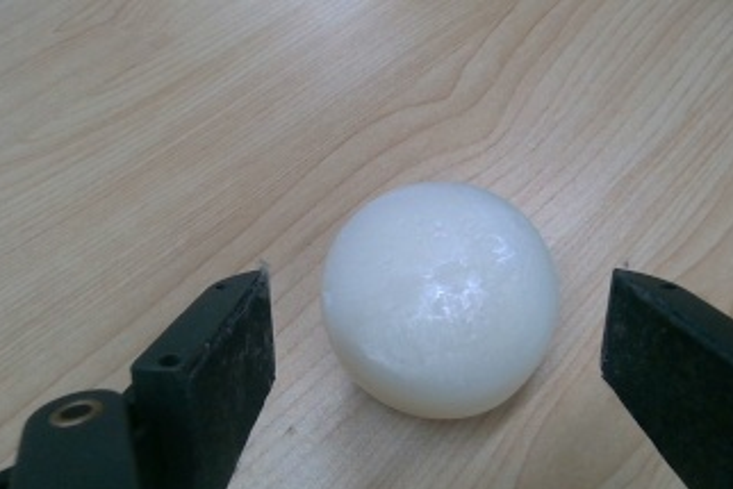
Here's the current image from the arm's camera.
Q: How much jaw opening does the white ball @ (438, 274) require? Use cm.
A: 6.1 cm
